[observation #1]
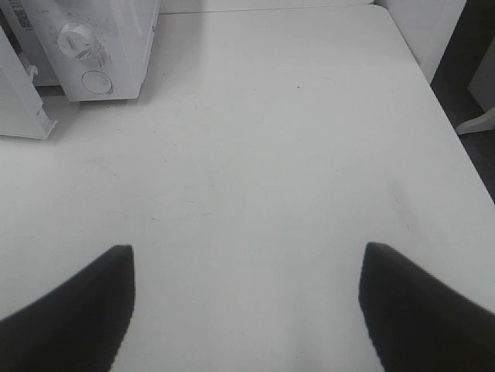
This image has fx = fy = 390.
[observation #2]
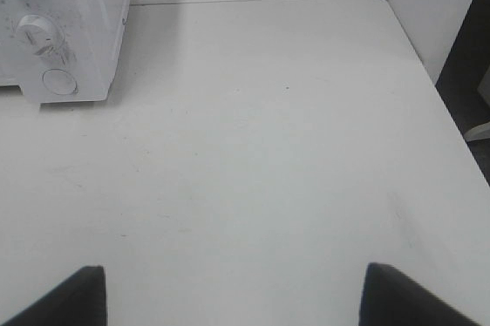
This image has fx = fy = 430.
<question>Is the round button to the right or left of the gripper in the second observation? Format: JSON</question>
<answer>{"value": "left"}</answer>
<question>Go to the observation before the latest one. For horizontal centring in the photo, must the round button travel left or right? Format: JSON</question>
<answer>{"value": "right"}</answer>
